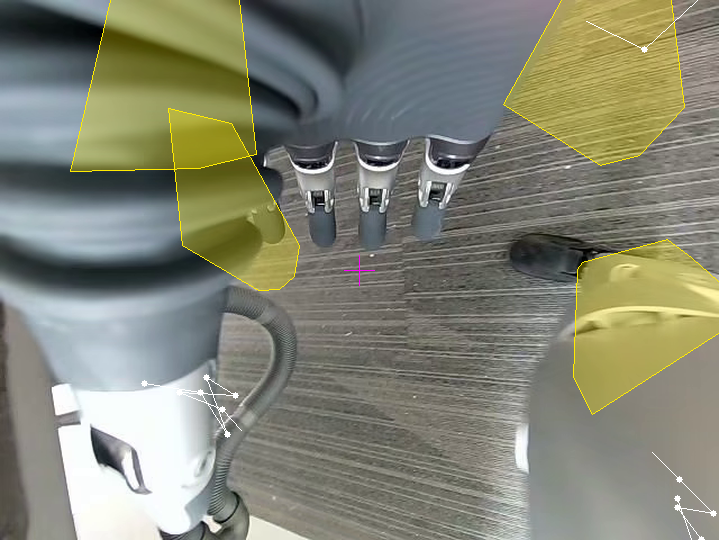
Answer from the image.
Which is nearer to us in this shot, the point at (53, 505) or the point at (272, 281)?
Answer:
The point at (53, 505) is closer.
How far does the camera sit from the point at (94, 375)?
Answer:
That's 6.4 cm.
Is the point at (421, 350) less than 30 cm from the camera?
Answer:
No.
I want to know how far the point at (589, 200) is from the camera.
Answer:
Roughly 54.1 cm from the viewpoint.
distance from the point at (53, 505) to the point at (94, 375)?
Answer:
Best guess: 20.3 cm.
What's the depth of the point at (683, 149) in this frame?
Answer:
I'd say 47.8 cm.
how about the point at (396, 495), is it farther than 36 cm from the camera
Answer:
Yes.
